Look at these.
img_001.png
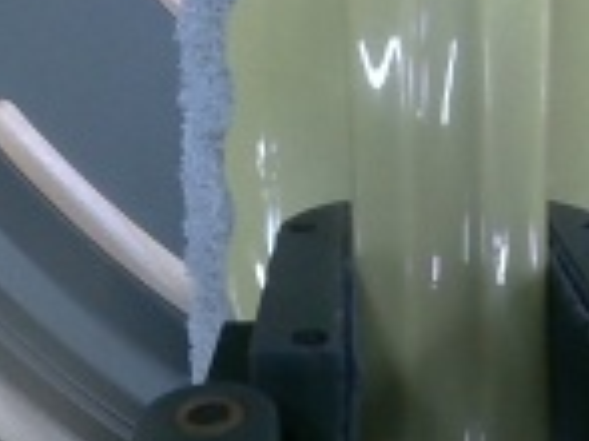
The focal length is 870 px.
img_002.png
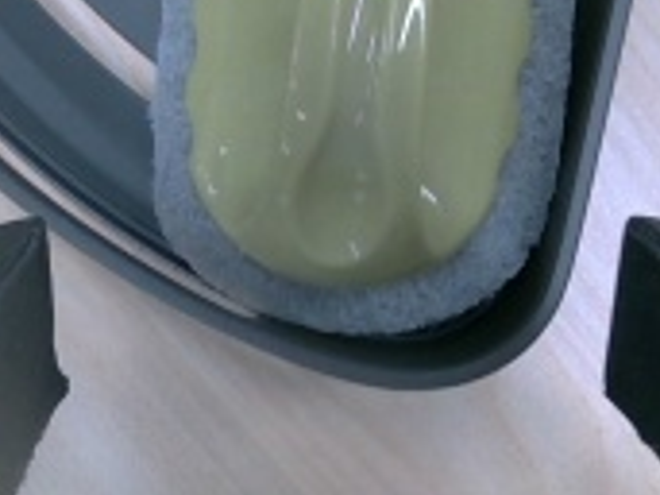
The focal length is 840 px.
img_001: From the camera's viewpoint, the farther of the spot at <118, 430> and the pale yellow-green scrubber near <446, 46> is the spot at <118, 430>.
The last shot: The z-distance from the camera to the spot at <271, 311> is 0.167 m.
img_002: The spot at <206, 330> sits 0.192 m from the camera.
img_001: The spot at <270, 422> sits 0.071 m from the camera.
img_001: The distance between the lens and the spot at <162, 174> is 0.159 m.
